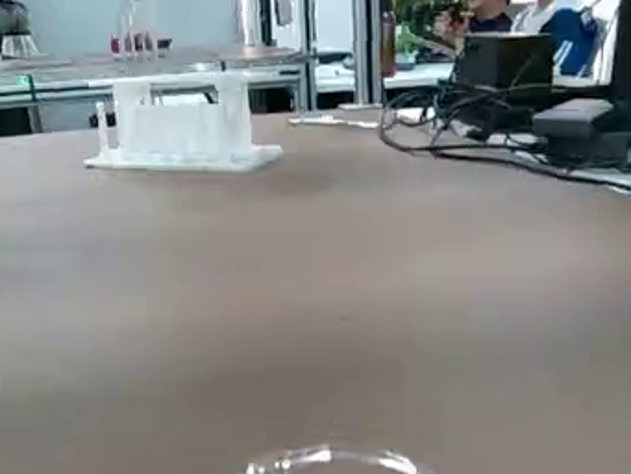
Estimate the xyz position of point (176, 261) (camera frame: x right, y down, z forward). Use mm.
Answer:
(-95, 18, 489)

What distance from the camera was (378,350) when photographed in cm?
34.0

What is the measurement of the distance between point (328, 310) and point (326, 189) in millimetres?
310

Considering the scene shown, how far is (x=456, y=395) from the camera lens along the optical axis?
0.968 feet

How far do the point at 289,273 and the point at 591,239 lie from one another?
0.697 feet

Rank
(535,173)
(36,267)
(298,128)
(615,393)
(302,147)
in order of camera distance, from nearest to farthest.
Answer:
(615,393) → (36,267) → (535,173) → (302,147) → (298,128)

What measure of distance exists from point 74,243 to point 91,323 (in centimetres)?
17.8

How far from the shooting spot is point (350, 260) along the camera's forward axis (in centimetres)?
47.8

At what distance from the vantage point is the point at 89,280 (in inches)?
17.98

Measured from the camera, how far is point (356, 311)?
389 millimetres

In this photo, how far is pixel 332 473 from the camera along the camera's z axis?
233 mm

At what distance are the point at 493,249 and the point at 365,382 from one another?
21.1cm

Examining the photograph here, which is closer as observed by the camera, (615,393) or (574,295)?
(615,393)

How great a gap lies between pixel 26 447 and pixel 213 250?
0.842ft

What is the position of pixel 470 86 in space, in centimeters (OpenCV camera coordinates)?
(22.8, -22.0, 109.0)

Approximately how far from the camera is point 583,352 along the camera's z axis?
33.0 centimetres

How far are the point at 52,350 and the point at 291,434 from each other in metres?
0.149

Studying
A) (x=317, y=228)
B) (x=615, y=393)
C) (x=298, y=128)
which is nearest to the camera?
(x=615, y=393)

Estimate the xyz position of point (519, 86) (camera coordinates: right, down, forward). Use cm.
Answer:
(27.6, -20.3, 100.8)

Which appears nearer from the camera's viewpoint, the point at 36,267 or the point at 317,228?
the point at 36,267

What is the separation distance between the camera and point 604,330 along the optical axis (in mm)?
352

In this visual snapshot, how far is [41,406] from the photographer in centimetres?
29.7

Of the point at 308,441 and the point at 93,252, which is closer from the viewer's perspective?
the point at 308,441
